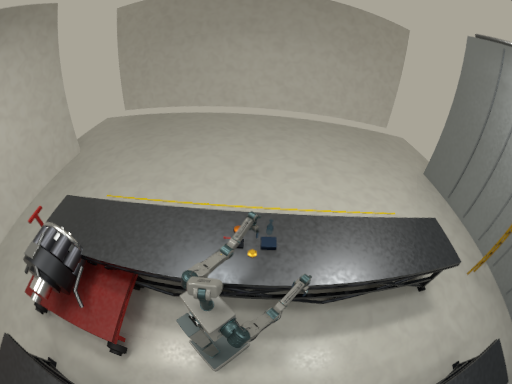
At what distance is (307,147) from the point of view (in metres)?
6.023

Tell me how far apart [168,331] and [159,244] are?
3.816ft

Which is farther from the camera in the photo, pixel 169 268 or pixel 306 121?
pixel 306 121

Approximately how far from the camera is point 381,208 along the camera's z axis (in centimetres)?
403.7

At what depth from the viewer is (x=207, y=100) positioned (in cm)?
872.3

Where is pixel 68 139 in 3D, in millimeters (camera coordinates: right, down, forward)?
(-6104, -1709, 4552)

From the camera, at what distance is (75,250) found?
162.1 centimetres

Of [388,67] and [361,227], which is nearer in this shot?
[361,227]

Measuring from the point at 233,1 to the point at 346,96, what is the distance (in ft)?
21.845

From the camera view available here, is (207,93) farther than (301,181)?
Yes

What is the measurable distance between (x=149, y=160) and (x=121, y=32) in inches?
302.97

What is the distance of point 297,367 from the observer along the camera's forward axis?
173.9 cm

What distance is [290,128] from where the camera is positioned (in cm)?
716.4

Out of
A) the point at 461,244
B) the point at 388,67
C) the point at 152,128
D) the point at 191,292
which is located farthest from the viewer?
the point at 388,67

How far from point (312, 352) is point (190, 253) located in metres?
1.882

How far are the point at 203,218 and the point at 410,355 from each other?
3472mm

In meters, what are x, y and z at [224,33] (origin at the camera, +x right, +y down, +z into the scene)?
(-1.321, -6.646, 6.758)

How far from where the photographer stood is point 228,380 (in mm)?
1587

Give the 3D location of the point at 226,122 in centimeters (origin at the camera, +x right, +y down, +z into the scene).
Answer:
(-108.6, -255.9, 721.8)

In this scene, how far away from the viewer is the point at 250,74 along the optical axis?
7965mm

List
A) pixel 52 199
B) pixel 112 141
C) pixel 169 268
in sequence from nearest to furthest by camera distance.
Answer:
pixel 169 268, pixel 52 199, pixel 112 141

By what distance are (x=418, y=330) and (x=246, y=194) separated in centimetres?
400.4

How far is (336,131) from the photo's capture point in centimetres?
747.8
